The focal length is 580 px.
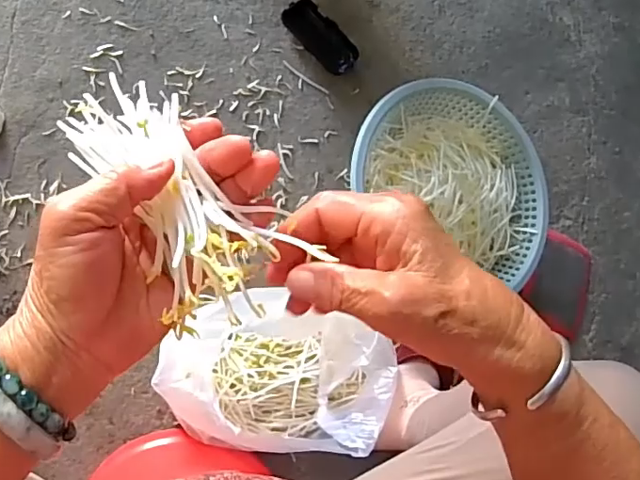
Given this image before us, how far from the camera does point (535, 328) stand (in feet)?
0.899

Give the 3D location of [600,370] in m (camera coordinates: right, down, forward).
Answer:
(0.226, 0.088, 0.408)

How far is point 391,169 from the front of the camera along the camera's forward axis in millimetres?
744

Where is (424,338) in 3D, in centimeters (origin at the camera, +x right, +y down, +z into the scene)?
(5.0, 4.4, 26.5)

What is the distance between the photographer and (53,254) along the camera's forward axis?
0.230 metres

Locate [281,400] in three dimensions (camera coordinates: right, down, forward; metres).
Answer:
(-0.045, 0.199, 0.703)

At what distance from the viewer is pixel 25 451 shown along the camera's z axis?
222 millimetres

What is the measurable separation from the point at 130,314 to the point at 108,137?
0.303ft

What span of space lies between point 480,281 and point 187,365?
0.447m

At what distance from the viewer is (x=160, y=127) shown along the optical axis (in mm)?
287

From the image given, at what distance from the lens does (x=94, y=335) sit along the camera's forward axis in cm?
24.3

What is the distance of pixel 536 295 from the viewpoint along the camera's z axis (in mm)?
884

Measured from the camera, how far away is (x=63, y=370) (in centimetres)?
23.7

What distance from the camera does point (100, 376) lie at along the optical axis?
25.1 centimetres
